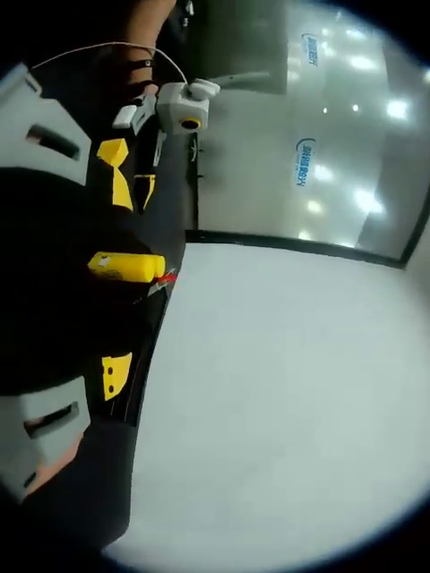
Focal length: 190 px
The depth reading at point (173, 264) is 71.5 cm.
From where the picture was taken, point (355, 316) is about 63.9 cm away.
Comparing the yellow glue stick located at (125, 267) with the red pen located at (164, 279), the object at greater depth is the red pen.
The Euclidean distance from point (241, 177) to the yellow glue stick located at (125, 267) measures 73.8 cm.
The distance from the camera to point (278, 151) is 63.4 cm.
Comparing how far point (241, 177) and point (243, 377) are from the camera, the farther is point (241, 177).
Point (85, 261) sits 20.9 cm from the camera.
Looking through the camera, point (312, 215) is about 82.0 cm away.
